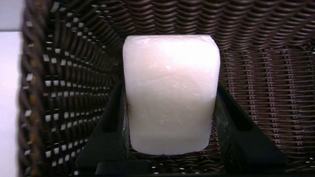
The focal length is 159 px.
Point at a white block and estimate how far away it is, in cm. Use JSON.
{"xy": [169, 93], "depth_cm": 10.4}
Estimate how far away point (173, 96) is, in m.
0.105
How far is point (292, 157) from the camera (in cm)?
18.1
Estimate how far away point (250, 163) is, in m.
0.067
